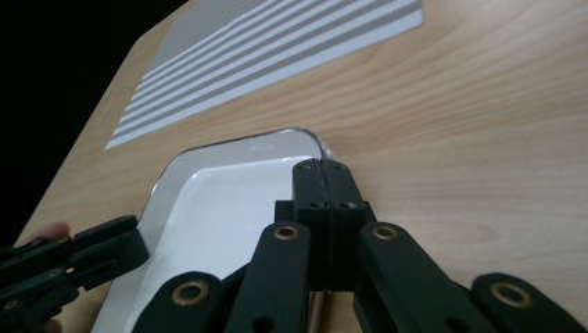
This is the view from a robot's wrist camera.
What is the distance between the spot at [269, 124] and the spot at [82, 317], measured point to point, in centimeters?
23.3 centimeters

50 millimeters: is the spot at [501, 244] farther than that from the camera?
yes

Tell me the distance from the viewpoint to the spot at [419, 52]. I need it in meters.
0.180 meters

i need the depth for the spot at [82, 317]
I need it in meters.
0.260 meters

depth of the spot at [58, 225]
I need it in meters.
0.221 meters

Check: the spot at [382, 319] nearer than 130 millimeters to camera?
yes

